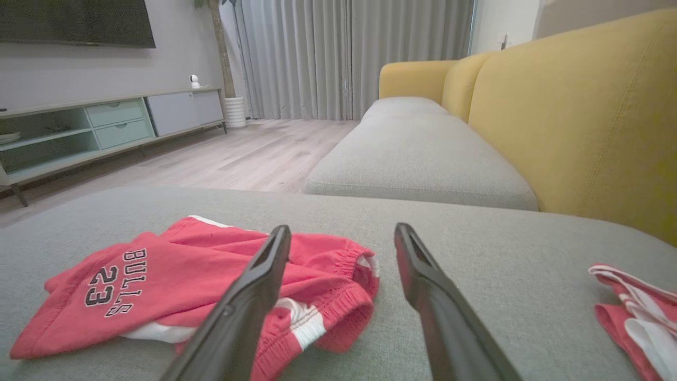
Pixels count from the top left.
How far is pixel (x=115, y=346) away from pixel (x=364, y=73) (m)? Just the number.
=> 3.71
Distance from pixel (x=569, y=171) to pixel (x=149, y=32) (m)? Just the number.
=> 3.08
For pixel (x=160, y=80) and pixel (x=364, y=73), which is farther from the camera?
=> pixel (x=364, y=73)
